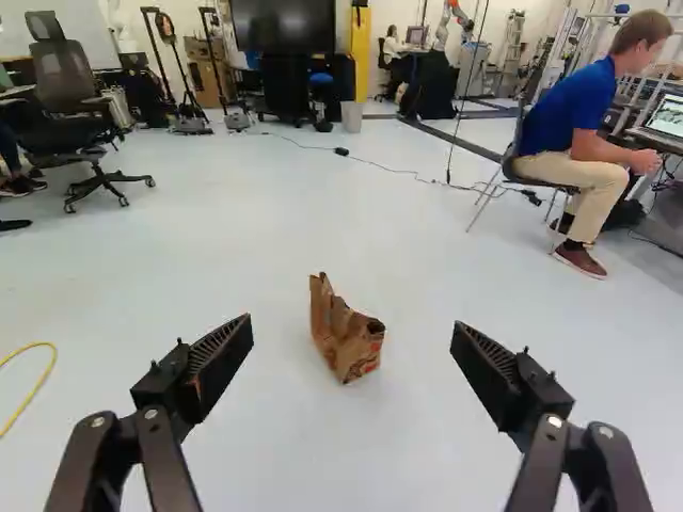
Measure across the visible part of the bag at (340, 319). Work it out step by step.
Physical size: about 43.5 cm
Edges: (313, 275), (371, 370)
Size in the image = sqrt((371 - 313)^2 + (370 - 275)^2) = 111 px
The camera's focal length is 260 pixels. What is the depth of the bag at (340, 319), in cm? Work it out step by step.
Depth = focal length * physical size / size in the image = 260 * 43.5 / 111 = 101.9 cm
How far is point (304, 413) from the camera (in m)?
0.913
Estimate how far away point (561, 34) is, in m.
5.718
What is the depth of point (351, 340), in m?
0.902
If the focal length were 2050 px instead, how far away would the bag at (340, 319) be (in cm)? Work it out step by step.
Depth = focal length * physical size / size in the image = 2050 * 43.5 / 111 = 803.4 cm
